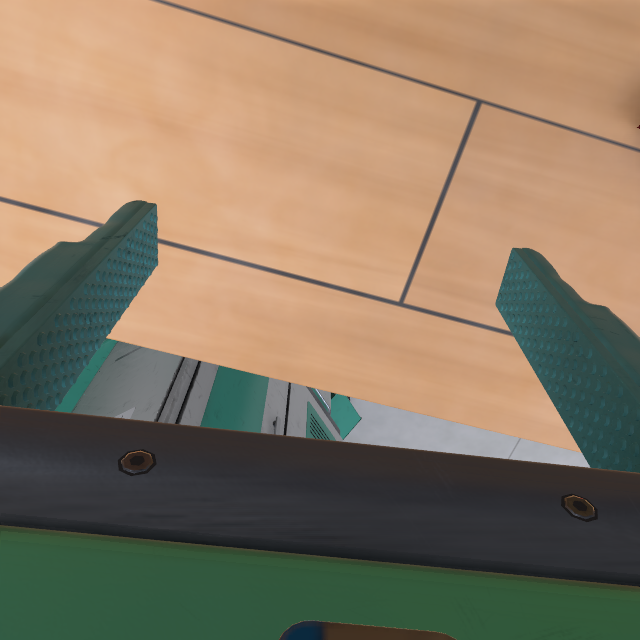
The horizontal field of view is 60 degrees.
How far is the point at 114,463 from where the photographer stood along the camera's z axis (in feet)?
0.23

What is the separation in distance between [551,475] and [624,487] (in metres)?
0.01

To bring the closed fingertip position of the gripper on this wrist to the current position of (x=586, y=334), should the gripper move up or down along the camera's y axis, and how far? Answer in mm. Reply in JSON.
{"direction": "down", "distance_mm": 28}

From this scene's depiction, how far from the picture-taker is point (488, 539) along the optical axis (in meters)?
0.07

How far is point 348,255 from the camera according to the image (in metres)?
0.32

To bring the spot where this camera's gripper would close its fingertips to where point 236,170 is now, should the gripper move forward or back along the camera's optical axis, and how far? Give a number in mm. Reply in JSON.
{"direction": "forward", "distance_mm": 94}

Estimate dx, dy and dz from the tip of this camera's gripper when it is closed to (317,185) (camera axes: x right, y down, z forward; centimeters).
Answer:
(-0.6, -4.9, 9.7)

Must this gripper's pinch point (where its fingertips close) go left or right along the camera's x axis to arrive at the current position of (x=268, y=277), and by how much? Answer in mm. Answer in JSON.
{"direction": "left", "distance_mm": 35}

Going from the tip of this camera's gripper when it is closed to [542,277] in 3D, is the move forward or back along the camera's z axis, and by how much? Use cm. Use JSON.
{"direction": "back", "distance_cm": 2.7}

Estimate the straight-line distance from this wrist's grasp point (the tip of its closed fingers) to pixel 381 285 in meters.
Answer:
0.13

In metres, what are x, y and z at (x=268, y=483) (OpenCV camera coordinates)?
(-0.007, 0.021, 0.071)

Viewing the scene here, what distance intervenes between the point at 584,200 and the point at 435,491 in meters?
0.28

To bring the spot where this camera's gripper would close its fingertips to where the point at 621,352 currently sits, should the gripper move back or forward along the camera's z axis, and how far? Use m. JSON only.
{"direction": "back", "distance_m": 0.068}

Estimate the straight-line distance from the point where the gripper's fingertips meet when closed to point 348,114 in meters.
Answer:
0.11

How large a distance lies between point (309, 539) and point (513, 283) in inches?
6.11

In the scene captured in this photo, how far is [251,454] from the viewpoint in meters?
0.08

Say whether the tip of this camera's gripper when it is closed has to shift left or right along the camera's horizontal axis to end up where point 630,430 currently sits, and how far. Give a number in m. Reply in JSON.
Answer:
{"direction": "right", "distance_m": 0.063}

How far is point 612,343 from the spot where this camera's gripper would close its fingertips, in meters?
0.10

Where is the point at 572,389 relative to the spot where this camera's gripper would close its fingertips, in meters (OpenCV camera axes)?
(0.062, 0.042, -0.059)

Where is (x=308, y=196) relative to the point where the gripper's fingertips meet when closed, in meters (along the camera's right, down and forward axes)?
(-0.011, -0.044, 0.100)
